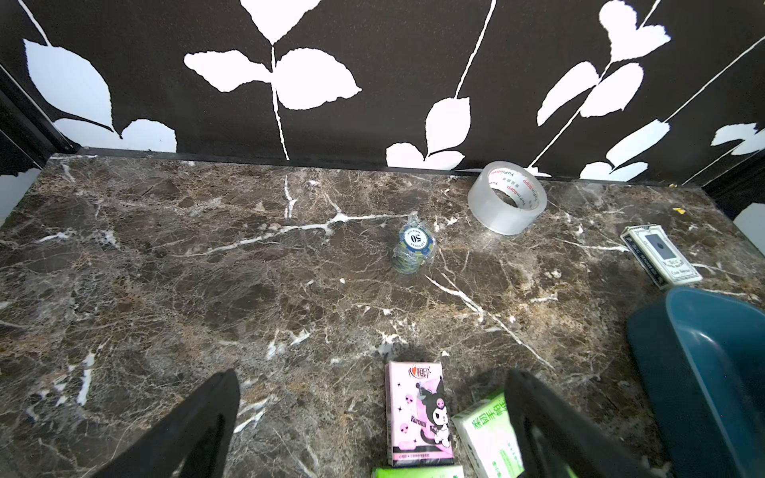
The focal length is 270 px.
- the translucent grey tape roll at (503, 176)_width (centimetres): 9.6
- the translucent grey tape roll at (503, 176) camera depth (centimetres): 42.2
